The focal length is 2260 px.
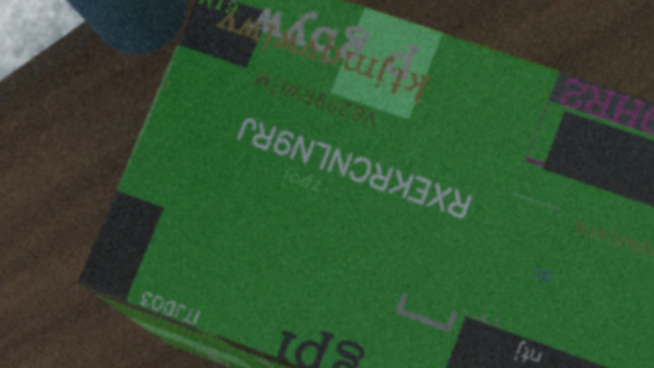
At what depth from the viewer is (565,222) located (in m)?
0.401

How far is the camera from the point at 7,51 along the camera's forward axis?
1.615 ft

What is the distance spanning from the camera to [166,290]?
1.352 feet

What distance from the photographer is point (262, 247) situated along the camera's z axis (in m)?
0.411
